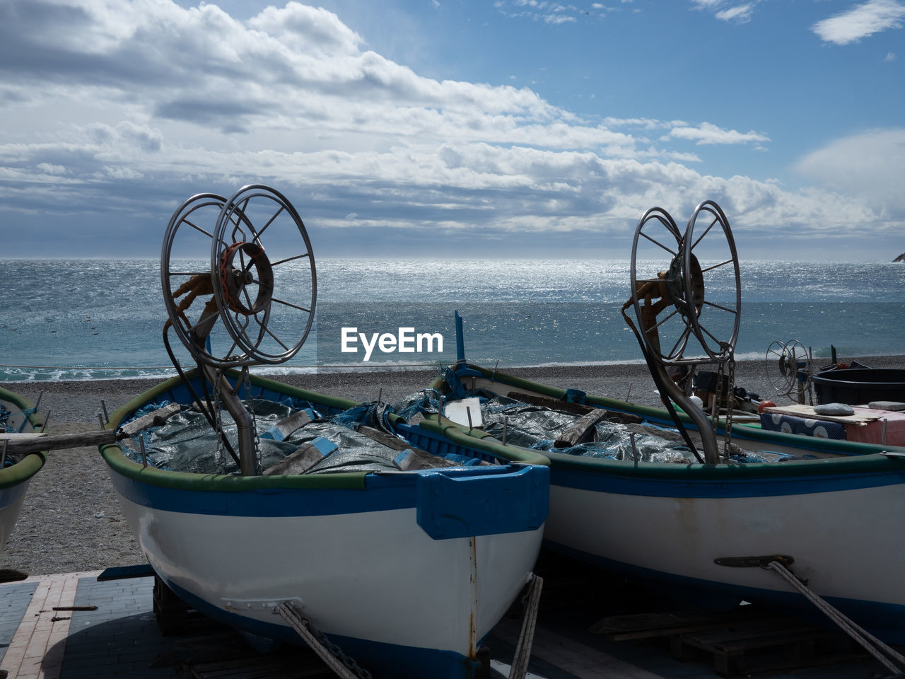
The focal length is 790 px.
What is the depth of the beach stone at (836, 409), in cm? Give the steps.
Edges: (813, 409), (854, 409)
Actual span: about 37.1 cm
Span in pixels = 854 - 813 = 41 px
Distance from the camera = focal length * actual span / span in pixels = 790 * 37.1 / 41 = 714.9 cm
